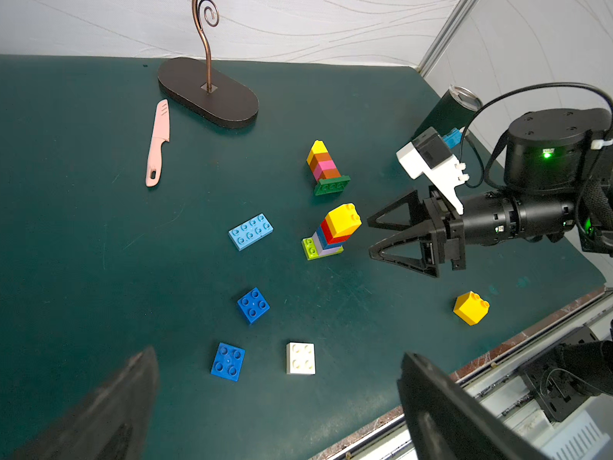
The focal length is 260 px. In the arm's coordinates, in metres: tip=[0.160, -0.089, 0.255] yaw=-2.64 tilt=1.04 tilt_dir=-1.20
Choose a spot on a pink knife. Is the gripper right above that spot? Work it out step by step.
Pink knife: pixel (158, 142)
Going straight down, the gripper lands at: (232, 387)
Error right in the picture ≈ -0.159 m
Error up in the picture ≈ 0.339 m
Picture right, in the arm's axes = (cos(yaw), sin(yaw)) = (cos(-2.64), sin(-2.64)) = (-0.877, -0.481)
Picture up, in the arm's axes = (-sin(yaw), cos(yaw)) = (0.481, -0.877)
Move = error right × picture right + error up × picture up = -0.159 × (-0.877, -0.481) + 0.339 × (0.481, -0.877) = (0.303, -0.221) m
Target = tip + move = (0.160, -0.089) + (0.303, -0.221) = (0.463, -0.310) m
Distance to move = √(0.303² + (-0.221)²) = 0.375 m
Lined up (within 0.02 m)? 0.375 ≥ 0.02, so no
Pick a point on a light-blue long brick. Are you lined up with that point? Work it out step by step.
Light-blue long brick: pixel (251, 231)
Going straight down, the gripper lands at: (232, 387)
Error right in the picture ≈ 0.010 m
Error up in the picture ≈ 0.193 m
Picture right, in the arm's axes = (cos(yaw), sin(yaw)) = (cos(-2.64), sin(-2.64)) = (-0.877, -0.481)
Picture up, in the arm's axes = (-sin(yaw), cos(yaw)) = (0.481, -0.877)
Move = error right × picture right + error up × picture up = 0.010 × (-0.877, -0.481) + 0.193 × (0.481, -0.877) = (0.084, -0.174) m
Target = tip + move = (0.160, -0.089) + (0.084, -0.174) = (0.244, -0.263) m
Distance to move = √(0.084² + (-0.174)²) = 0.193 m
Lined up (within 0.02 m)? 0.193 ≥ 0.02, so no
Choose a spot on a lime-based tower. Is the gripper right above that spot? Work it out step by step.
Lime-based tower: pixel (333, 235)
Going straight down, the gripper lands at: (232, 387)
Error right in the picture ≈ 0.116 m
Error up in the picture ≈ 0.164 m
Picture right, in the arm's axes = (cos(yaw), sin(yaw)) = (cos(-2.64), sin(-2.64)) = (-0.877, -0.481)
Picture up, in the arm's axes = (-sin(yaw), cos(yaw)) = (0.481, -0.877)
Move = error right × picture right + error up × picture up = 0.116 × (-0.877, -0.481) + 0.164 × (0.481, -0.877) = (-0.023, -0.200) m
Target = tip + move = (0.160, -0.089) + (-0.023, -0.200) = (0.137, -0.289) m
Distance to move = √((-0.023)² + (-0.200)²) = 0.201 m
Lined up (within 0.02 m)? 0.201 ≥ 0.02, so no
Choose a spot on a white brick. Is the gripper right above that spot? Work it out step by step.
White brick: pixel (300, 358)
Going straight down, the gripper lands at: (232, 387)
Error right in the picture ≈ 0.079 m
Error up in the picture ≈ 0.028 m
Picture right, in the arm's axes = (cos(yaw), sin(yaw)) = (cos(-2.64), sin(-2.64)) = (-0.877, -0.481)
Picture up, in the arm's axes = (-sin(yaw), cos(yaw)) = (0.481, -0.877)
Move = error right × picture right + error up × picture up = 0.079 × (-0.877, -0.481) + 0.028 × (0.481, -0.877) = (-0.056, -0.063) m
Target = tip + move = (0.160, -0.089) + (-0.056, -0.063) = (0.104, -0.152) m
Distance to move = √((-0.056)² + (-0.063)²) = 0.084 m
Lined up (within 0.02 m)? 0.084 ≥ 0.02, so no
